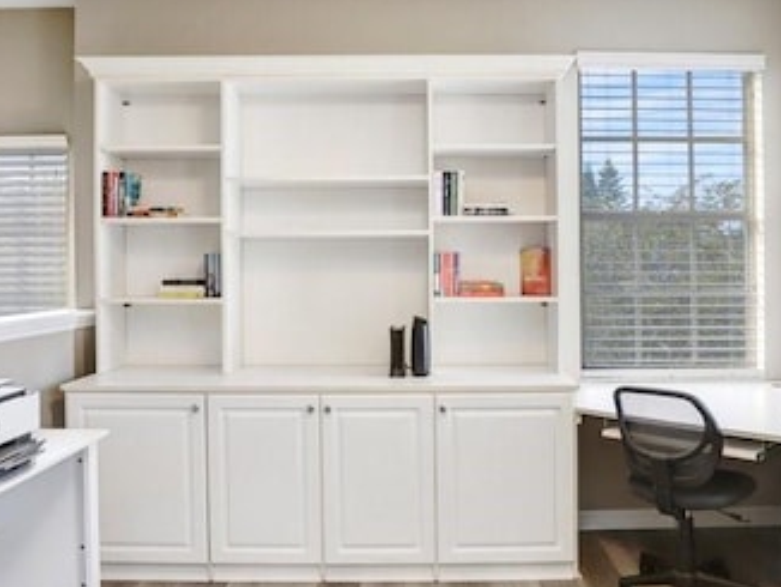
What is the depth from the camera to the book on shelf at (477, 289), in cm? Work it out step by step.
Edge pixels: (457, 288), (504, 288)
Physical size across the view ≈ 22.5 cm
Size in pixels = 504 - 457 = 47 px
Focal length ≈ 770 px
Distance from the camera = focal length · physical size / size in pixels = 770 · 22.5 / 47 = 368.6 cm
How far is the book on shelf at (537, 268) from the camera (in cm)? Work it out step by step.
Edge pixels: (535, 245), (535, 297)
Physical size across the view ≈ 24.9 cm
Size in pixels = 297 - 245 = 52 px
Distance from the camera = focal length · physical size / size in pixels = 770 · 24.9 / 52 = 368.7 cm
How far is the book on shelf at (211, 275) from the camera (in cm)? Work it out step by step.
Edge pixels: (210, 252), (213, 298)
Physical size across the view ≈ 22.2 cm
Size in pixels = √((213 - 210)² + (298 - 252)²) = 46 px
Distance from the camera = focal length · physical size / size in pixels = 770 · 22.2 / 46 = 371.6 cm
